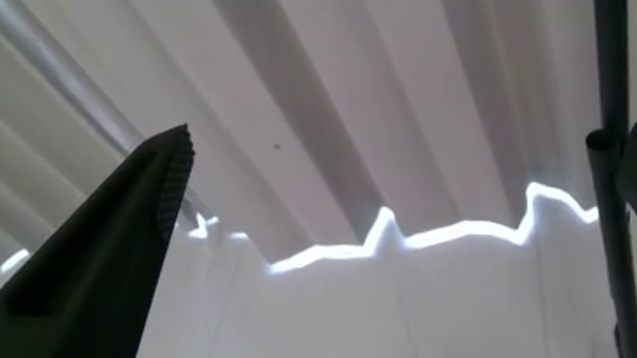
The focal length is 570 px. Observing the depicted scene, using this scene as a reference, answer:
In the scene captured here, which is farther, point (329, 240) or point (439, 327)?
point (329, 240)

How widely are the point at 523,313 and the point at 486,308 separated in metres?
0.074

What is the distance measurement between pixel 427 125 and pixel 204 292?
757 mm

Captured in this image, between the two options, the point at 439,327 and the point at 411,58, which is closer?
the point at 411,58

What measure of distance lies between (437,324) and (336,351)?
0.229 m

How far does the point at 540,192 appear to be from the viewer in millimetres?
1228

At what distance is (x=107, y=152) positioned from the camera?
1.445m

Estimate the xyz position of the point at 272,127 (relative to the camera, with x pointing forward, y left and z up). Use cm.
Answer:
(114.8, 8.7, 10.3)

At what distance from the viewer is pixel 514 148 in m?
1.132

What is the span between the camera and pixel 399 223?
1321mm

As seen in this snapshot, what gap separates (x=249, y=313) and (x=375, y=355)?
1.148ft

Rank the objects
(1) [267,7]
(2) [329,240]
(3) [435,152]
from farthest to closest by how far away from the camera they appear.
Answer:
1. (2) [329,240]
2. (3) [435,152]
3. (1) [267,7]

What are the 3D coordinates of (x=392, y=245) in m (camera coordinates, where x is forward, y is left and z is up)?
(1.345, -0.181, -0.159)

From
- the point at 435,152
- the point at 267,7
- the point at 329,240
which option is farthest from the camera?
the point at 329,240

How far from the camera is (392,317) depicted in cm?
123.5

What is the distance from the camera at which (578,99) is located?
3.263ft

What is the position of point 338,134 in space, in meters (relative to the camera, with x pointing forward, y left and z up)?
(1.179, -0.046, 0.092)

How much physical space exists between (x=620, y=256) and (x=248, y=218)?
97.5 cm

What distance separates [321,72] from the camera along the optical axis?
1.047m

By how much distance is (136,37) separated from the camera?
3.409 feet

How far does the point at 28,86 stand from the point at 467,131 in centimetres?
96.4

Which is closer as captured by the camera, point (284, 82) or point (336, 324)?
point (284, 82)

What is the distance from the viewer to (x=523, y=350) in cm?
107.8
